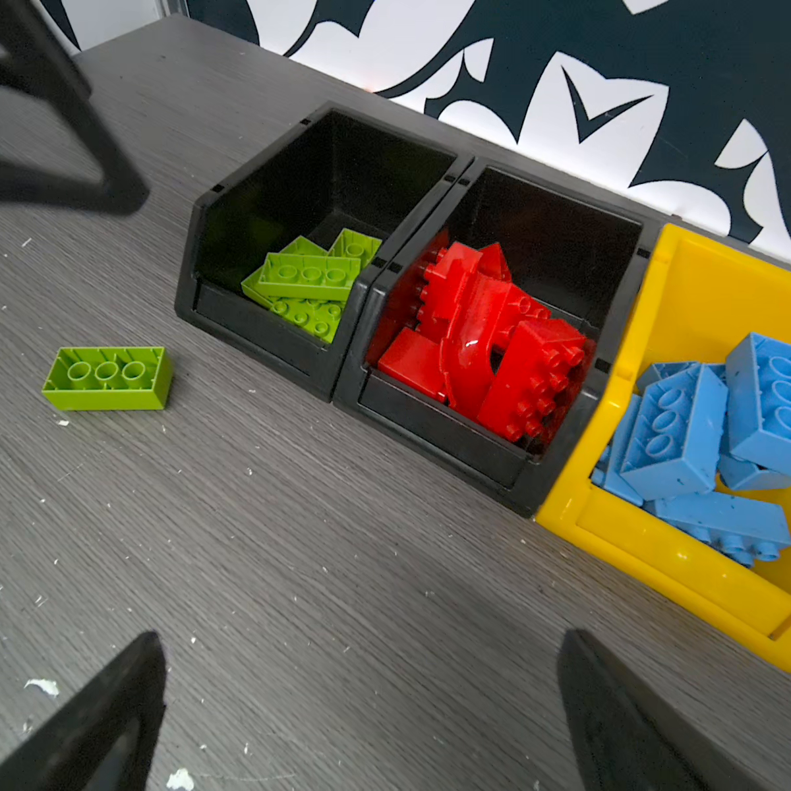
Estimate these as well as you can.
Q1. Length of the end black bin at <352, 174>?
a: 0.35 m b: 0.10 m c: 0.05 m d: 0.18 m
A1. d: 0.18 m

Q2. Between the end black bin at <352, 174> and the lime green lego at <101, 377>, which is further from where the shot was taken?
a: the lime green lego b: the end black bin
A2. b: the end black bin

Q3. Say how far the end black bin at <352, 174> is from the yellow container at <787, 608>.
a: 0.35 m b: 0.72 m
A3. a: 0.35 m

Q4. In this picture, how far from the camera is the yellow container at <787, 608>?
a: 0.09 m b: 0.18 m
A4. b: 0.18 m

